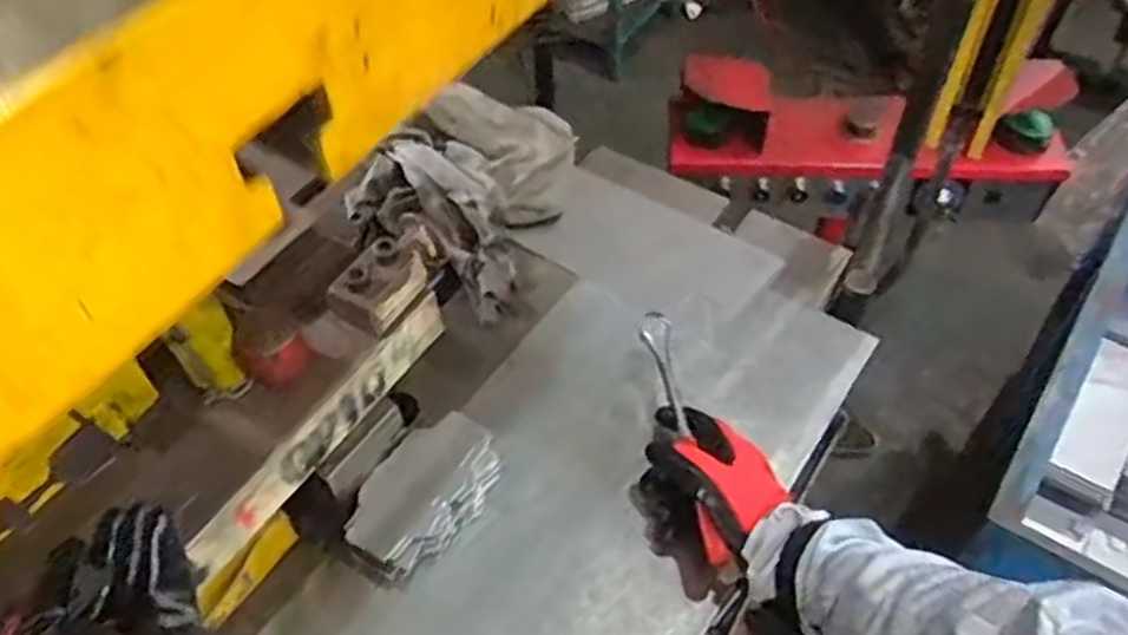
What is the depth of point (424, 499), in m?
0.64
